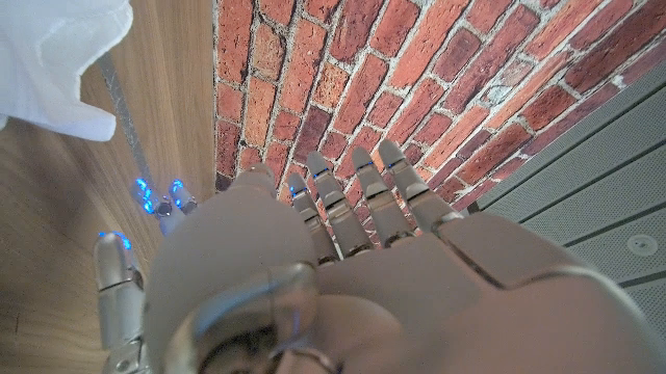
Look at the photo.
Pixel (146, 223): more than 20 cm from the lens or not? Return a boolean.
true
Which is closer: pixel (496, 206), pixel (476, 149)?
pixel (476, 149)
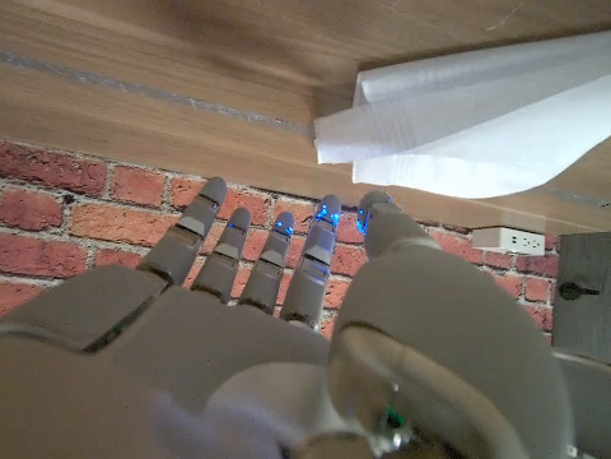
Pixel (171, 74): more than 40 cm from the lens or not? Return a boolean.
false
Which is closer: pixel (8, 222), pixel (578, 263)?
pixel (8, 222)
